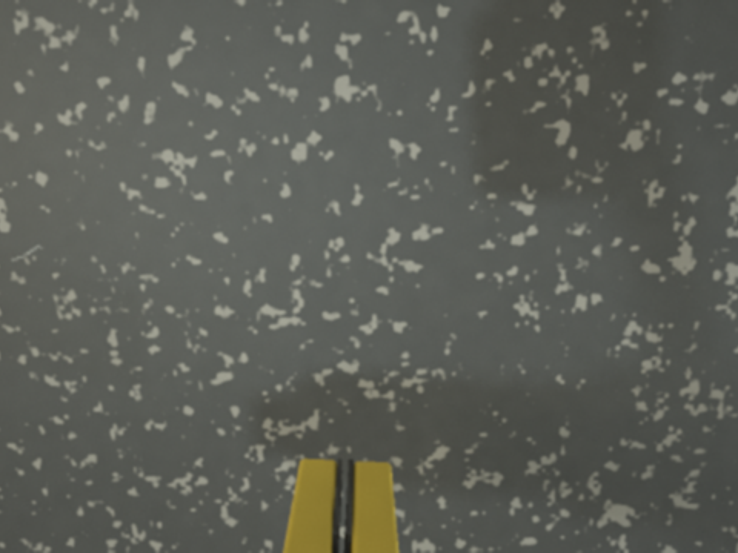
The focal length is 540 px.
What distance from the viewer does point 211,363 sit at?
0.451ft

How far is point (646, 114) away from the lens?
0.122m

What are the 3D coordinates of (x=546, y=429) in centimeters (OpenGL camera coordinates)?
(4.6, -4.0, -14.2)

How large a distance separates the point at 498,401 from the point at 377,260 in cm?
4.9

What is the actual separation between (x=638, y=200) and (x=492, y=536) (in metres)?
0.097

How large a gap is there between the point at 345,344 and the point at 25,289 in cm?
8.0

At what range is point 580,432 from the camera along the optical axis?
142mm

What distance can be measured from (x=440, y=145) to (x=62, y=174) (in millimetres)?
88

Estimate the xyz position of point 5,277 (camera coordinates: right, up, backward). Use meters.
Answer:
(-0.089, 0.000, -0.132)

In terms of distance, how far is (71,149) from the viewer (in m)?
0.124

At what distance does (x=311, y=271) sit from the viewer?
0.431 feet

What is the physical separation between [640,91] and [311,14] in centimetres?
7.4

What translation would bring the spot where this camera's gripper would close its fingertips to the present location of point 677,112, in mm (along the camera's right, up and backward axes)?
(73, 83, -13)

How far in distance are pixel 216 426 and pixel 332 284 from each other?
5.0 centimetres

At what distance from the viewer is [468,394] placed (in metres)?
0.140

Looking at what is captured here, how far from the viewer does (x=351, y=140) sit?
0.123 m

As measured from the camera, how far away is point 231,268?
0.430 ft

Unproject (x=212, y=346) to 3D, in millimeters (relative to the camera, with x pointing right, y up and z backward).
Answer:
(-39, -18, -136)

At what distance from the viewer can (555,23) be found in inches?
4.62
